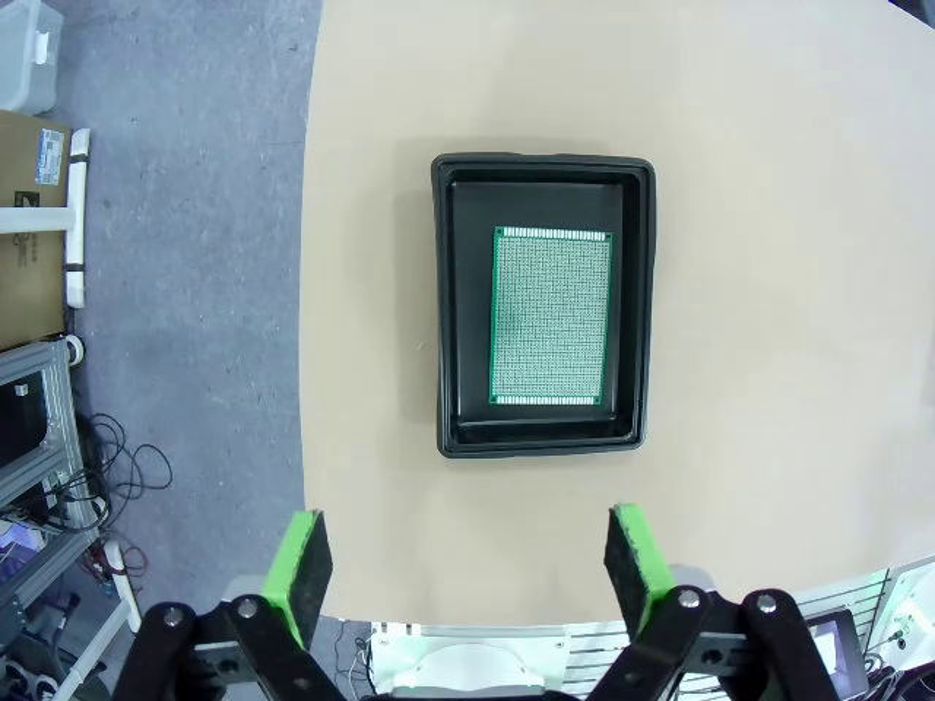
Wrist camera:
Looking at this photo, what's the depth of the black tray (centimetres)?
I'd say 32.8 centimetres.

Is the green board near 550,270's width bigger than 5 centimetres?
Yes.

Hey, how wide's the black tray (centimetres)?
13.2 centimetres

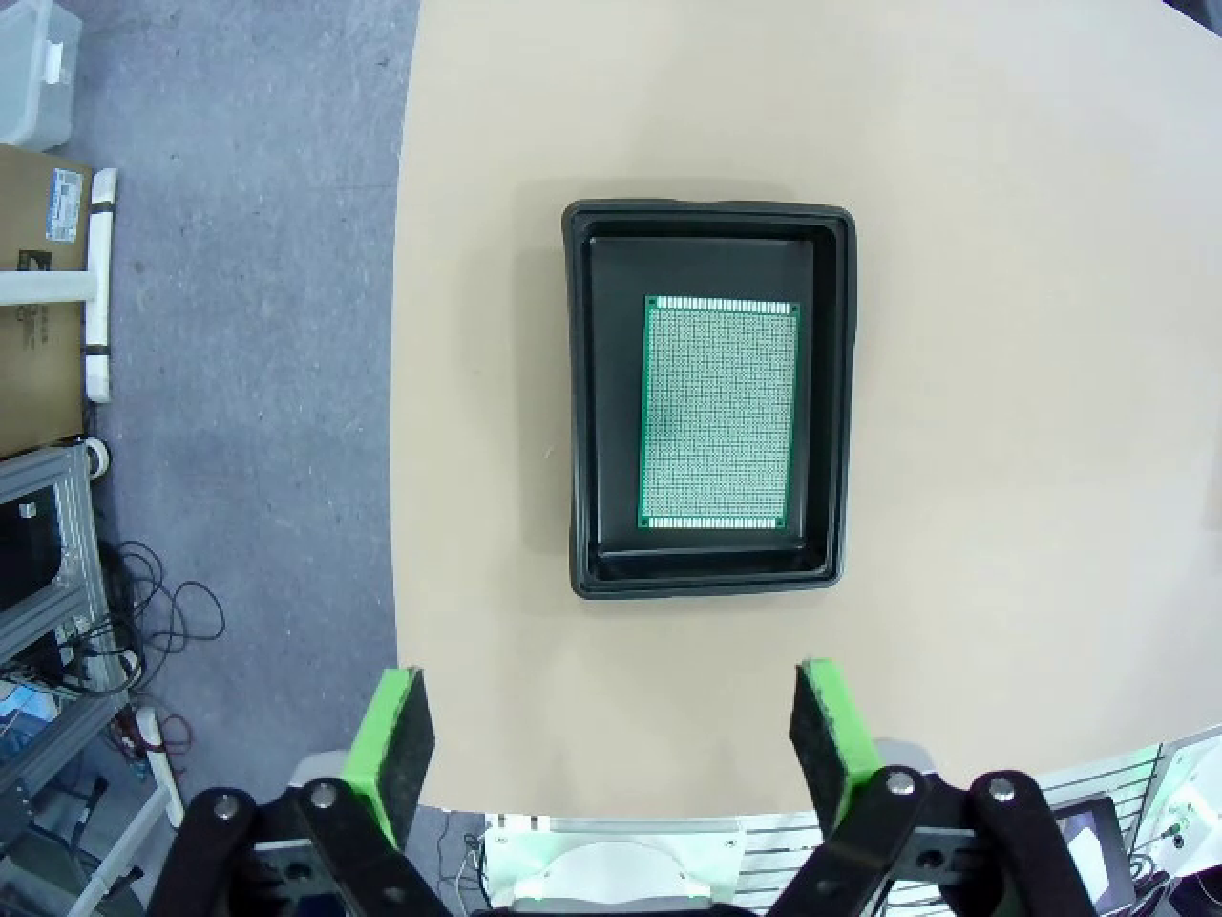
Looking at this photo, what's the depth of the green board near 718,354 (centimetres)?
I'd say 34.2 centimetres.

